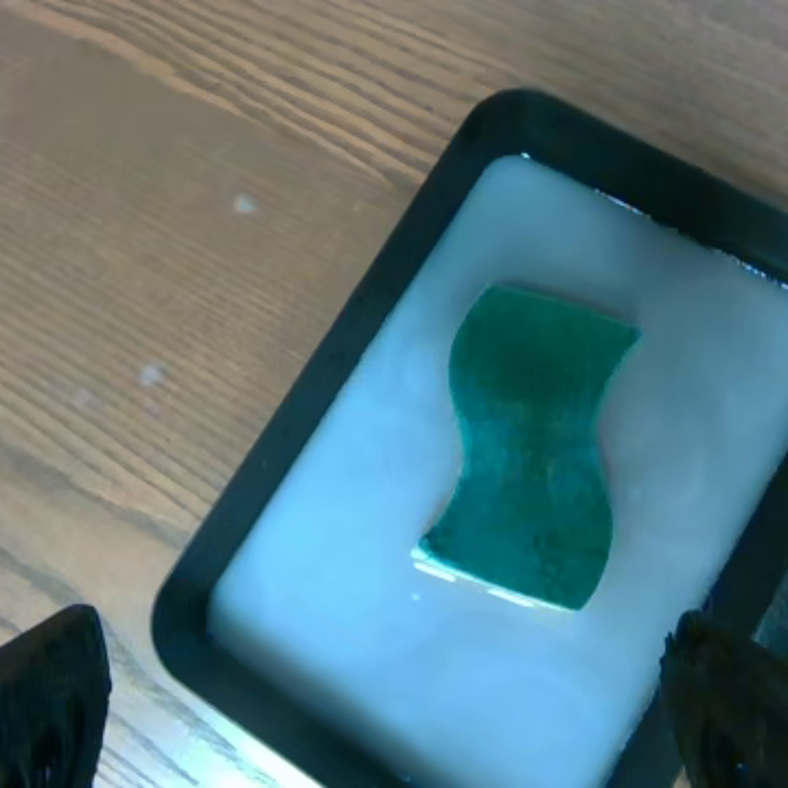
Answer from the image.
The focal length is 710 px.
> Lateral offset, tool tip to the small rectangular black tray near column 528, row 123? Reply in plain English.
The lateral move that lines the hand up with the small rectangular black tray is 2.3 in to the right.
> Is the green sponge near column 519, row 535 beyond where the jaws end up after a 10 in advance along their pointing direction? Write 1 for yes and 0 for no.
0
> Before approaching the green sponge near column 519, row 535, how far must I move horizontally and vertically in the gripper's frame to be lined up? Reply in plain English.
In the gripper's own frame, pointing the fingers straight at the green sponge near column 519, row 535 calls for a shift of 1.9 in to the right and 3.5 in down.
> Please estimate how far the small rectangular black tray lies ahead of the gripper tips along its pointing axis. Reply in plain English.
The remaining forward travel before the fingers are even with the small rectangular black tray is 9.7 in.
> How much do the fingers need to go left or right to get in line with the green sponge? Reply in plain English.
For the fingers to line up with the green sponge, the hand should shift 1.9 in to the right.
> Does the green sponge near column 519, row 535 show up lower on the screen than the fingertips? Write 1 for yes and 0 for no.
0.
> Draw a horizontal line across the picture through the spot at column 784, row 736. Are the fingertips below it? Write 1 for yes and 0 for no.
0.
